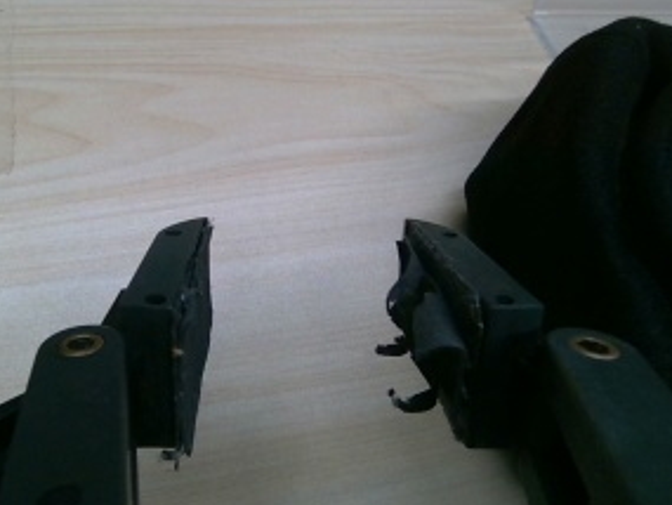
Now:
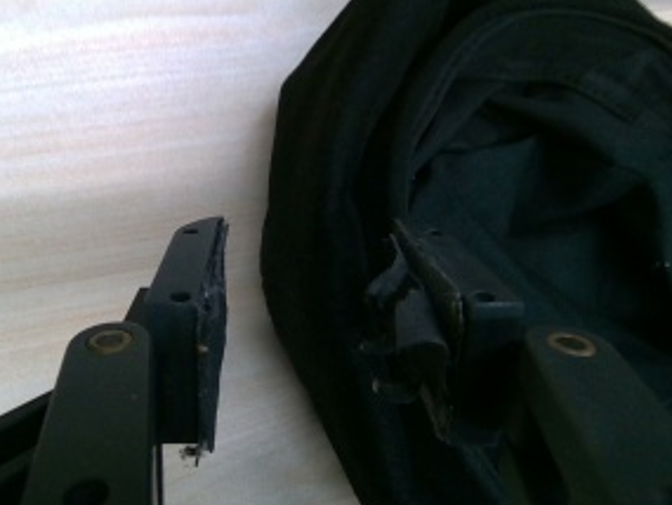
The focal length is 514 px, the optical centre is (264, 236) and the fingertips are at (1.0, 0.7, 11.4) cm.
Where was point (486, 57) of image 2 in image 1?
out of view
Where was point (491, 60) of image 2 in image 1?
out of view
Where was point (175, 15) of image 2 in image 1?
[342, 137]
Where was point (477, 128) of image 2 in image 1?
out of view
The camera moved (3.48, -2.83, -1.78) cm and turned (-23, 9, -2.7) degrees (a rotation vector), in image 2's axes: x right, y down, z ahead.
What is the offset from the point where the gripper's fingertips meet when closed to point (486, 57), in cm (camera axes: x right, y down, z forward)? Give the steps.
Same point in image 1: out of view, so can't triangulate
Estimated depth ≈ 16.4 cm
Right of the camera = (x − centre x) × depth ÷ focal length = (486 − 264) × 16.4 ÷ 514 = 7.1 cm
Down from the camera = (y − centre y) × depth ÷ focal length = (57 − 236) × 16.4 ÷ 514 = -5.7 cm
From the fingertips = (right, down, depth) − fingertips = (7.1, -5.7, 16.4) − (1.0, 0.7, 11.4) = (6.1, -6.4, 5.0) cm
Between the fingers? no
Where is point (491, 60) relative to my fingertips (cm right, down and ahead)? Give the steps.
Same point in image 1: out of view, so can't triangulate
Estimated depth ≈ 16.5 cm
Right of the camera = (x − centre x) × depth ÷ focal length = (491 − 264) × 16.5 ÷ 514 = 7.3 cm
Down from the camera = (y − centre y) × depth ÷ focal length = (60 − 236) × 16.5 ÷ 514 = -5.6 cm
From the fingertips = (right, down, depth) − fingertips = (7.3, -5.6, 16.5) − (1.0, 0.7, 11.4) = (6.3, -6.3, 5.1) cm
Between the fingers? no
